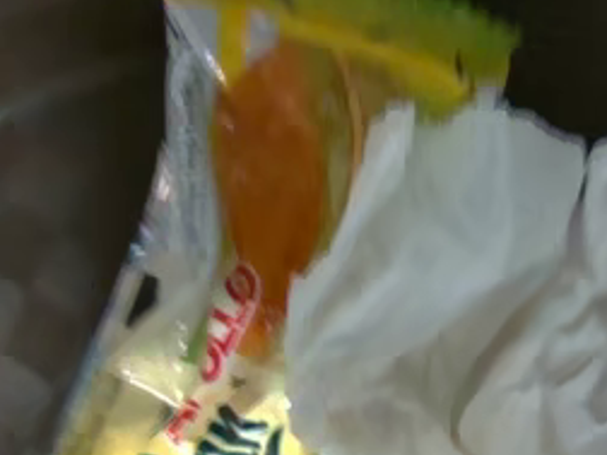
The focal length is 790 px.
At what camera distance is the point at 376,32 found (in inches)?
4.60

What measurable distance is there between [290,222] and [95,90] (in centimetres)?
4.7

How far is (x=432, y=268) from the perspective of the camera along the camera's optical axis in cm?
10.5

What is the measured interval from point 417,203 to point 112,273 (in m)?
0.062

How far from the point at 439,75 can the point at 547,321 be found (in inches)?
1.57

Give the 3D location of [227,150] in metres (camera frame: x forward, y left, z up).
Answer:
(0.123, 0.011, 0.012)

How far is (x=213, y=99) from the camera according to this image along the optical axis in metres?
0.123

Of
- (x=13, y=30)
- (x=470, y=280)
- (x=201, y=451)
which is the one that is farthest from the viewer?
(x=13, y=30)

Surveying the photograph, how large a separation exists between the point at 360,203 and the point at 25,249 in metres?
0.067

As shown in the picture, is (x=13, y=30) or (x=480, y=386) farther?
(x=13, y=30)

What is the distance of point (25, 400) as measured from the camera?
0.148 metres

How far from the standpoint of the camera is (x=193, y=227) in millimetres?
126

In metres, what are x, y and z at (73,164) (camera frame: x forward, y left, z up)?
(0.143, 0.039, 0.011)

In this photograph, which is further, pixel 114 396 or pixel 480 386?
pixel 114 396

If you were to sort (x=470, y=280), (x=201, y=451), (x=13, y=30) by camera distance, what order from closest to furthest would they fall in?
(x=470, y=280) → (x=201, y=451) → (x=13, y=30)

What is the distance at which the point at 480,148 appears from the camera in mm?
113

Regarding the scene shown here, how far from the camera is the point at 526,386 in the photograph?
102 millimetres

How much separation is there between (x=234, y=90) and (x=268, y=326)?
3.6 centimetres

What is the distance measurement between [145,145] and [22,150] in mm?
22

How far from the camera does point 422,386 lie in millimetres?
107

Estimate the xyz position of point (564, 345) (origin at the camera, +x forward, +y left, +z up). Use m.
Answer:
(0.102, -0.035, -0.016)

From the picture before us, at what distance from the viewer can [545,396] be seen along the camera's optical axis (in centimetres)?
10.1

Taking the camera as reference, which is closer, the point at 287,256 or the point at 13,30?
the point at 287,256
